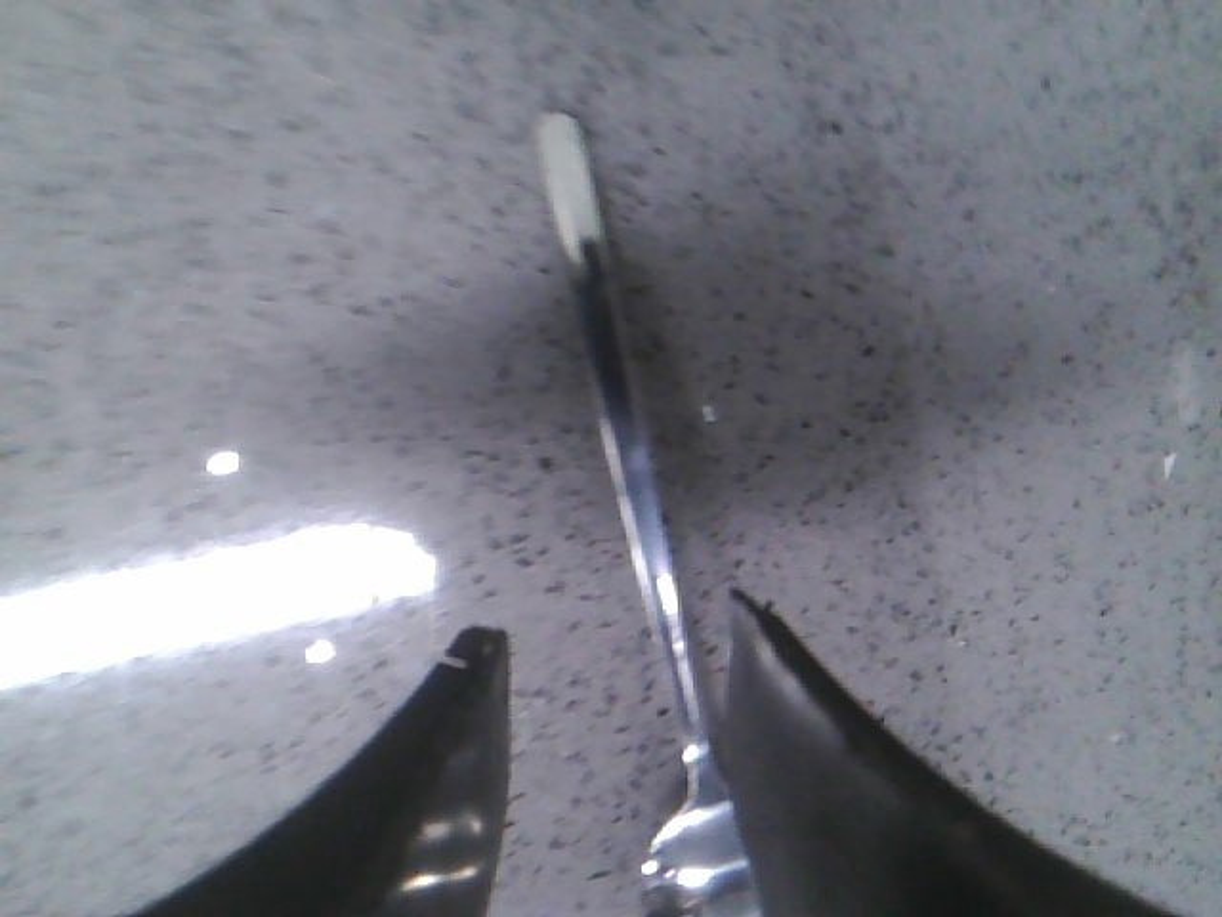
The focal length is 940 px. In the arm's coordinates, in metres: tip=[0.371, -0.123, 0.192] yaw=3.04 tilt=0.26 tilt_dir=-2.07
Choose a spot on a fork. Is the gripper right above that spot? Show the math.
Fork: pixel (697, 868)
Spot straight below the gripper: (585, 545)
Gap right in the image ≈ 0.023 m
Gap up in the image ≈ -0.074 m
Image right, in the arm's axes = (cos(yaw), sin(yaw)) = (cos(3.04), sin(3.04)) = (-0.995, 0.101)
Image up, in the arm's axes = (-sin(yaw), cos(yaw)) = (-0.101, -0.995)
Move = gap right × image right + gap up × image up = 0.023 × (-0.995, 0.101) + (-0.074) × (-0.101, -0.995) = (-0.015, 0.076) m
New position = tip + move = (0.371, -0.123) + (-0.015, 0.076) = (0.356, -0.047) m
Length of the move = √((-0.015)² + 0.076²) = 0.077 m
Lined up (within 0.02 m)? 0.077 ≥ 0.02, so no
